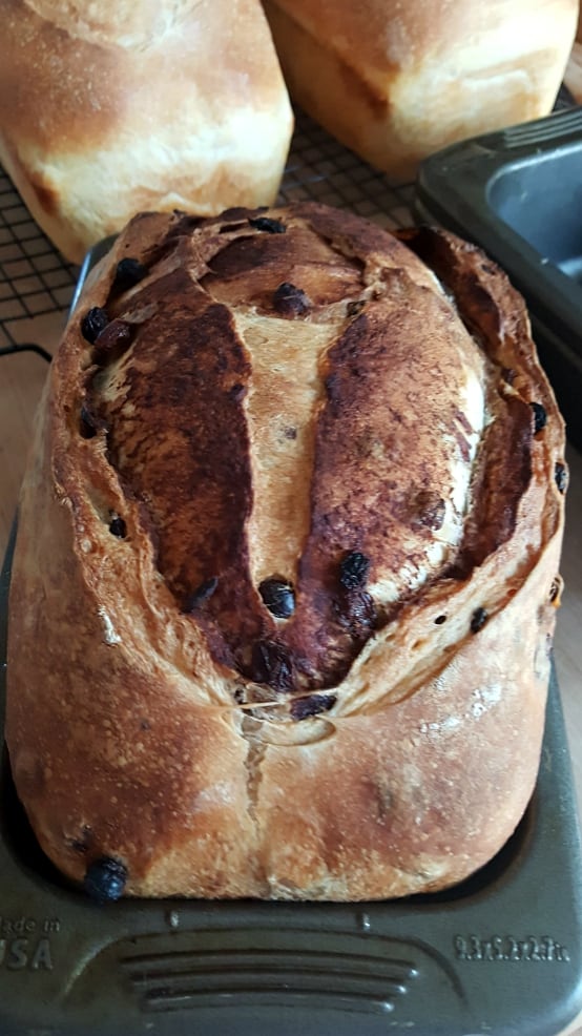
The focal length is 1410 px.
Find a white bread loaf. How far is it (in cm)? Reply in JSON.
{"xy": [285, 565], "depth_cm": 36.7}
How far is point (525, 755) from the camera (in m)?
0.373
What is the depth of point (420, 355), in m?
0.400
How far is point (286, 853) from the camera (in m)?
0.359
